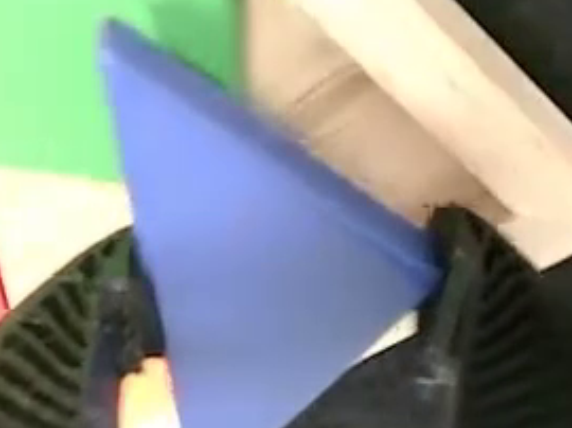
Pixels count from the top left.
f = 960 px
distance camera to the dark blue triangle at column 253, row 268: 4.7 inches
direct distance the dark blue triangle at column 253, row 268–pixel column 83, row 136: 1.1 inches
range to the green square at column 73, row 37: 4.6 inches
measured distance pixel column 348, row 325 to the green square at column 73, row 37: 2.0 inches
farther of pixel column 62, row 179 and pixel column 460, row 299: pixel column 62, row 179
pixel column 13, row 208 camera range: 5.5 inches
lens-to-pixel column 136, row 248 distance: 4.8 inches
